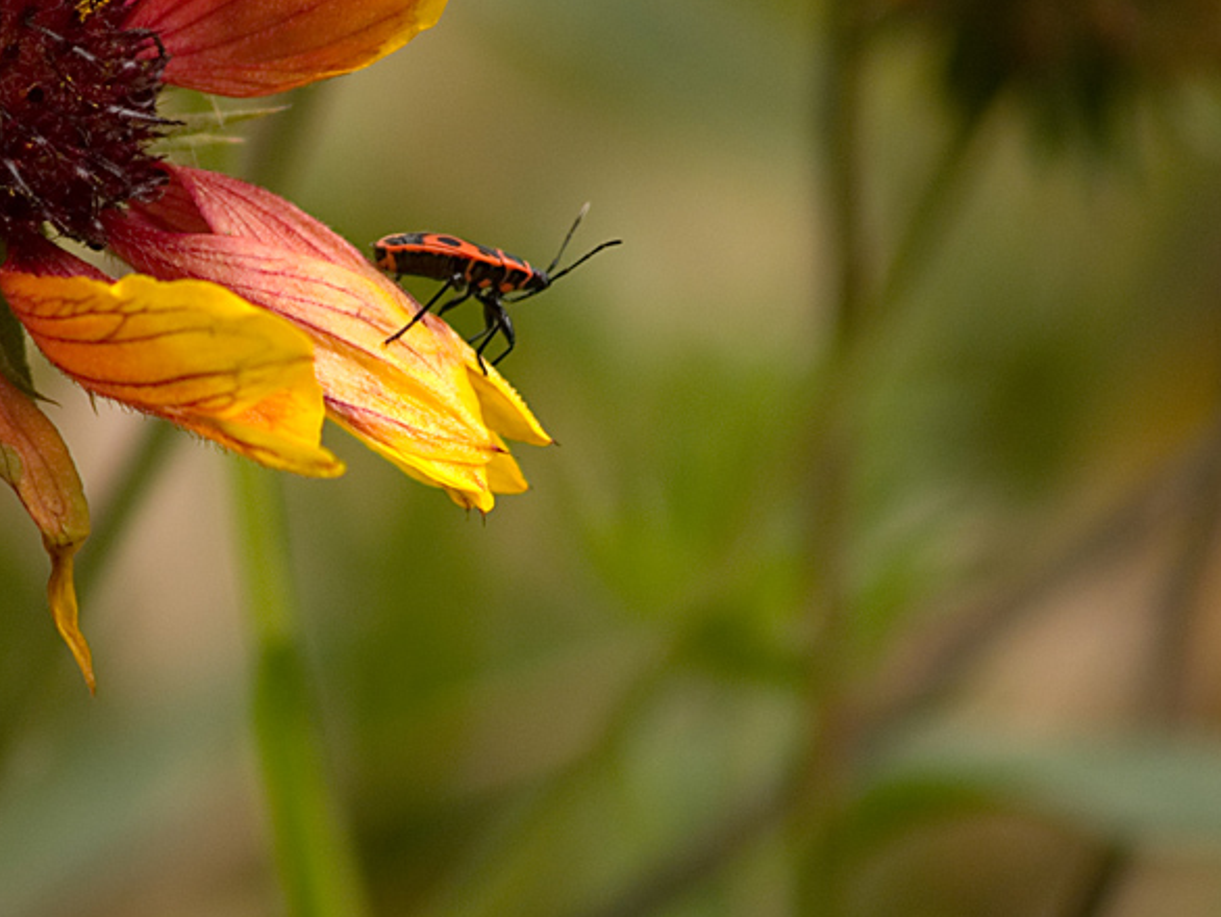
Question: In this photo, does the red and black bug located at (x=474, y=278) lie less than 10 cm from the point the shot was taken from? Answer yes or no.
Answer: No.

